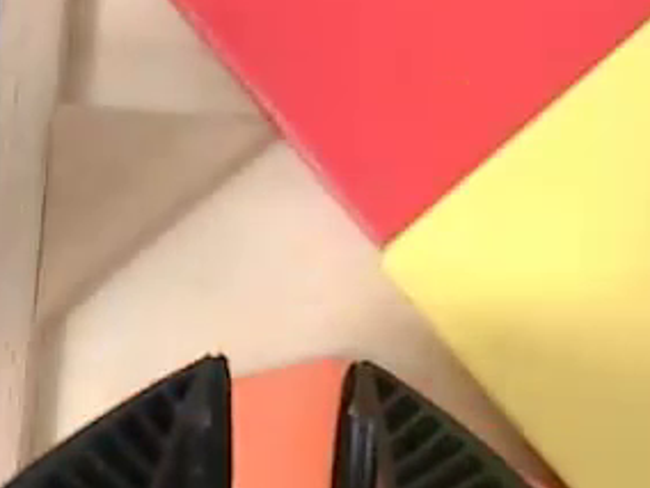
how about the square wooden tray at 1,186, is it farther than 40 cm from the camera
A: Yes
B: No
B
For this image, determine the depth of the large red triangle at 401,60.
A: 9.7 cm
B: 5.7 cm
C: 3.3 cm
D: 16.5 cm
D
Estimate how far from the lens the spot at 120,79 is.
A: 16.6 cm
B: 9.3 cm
A
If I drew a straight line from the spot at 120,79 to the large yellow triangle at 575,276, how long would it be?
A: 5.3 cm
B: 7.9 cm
B
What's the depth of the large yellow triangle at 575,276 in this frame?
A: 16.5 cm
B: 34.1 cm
A
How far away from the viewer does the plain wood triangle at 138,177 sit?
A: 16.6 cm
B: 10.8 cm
A
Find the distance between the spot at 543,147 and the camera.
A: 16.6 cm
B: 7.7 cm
A
